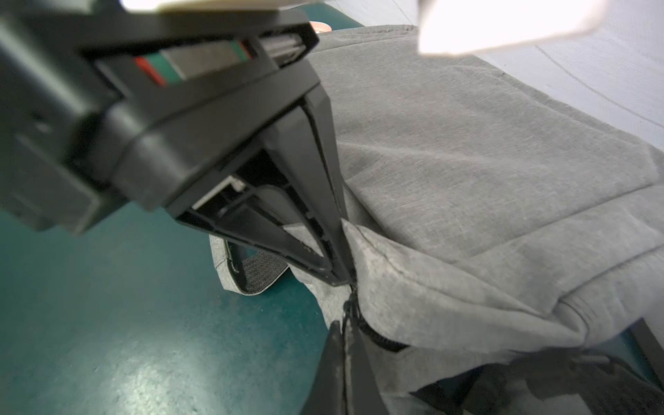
1. Which one is closer up, point (287, 253) or point (57, 315)? Answer in a sentence.
That's point (287, 253).
2. Has point (321, 148) got more than 4 centimeters of space between it and the camera?
yes
3. Estimate the extra distance from the camera to point (150, 257) compared with point (537, 112). Answer in a sentence.
Depth difference is 3.9 centimeters.
4. Distance between point (167, 359) and point (57, 315) please
Answer in a sentence.
It comes to 11.0 centimeters.
5. Please tell me whether point (167, 359) or point (343, 351) is farther from the camera. Answer in a sentence.
The farther one is point (167, 359).
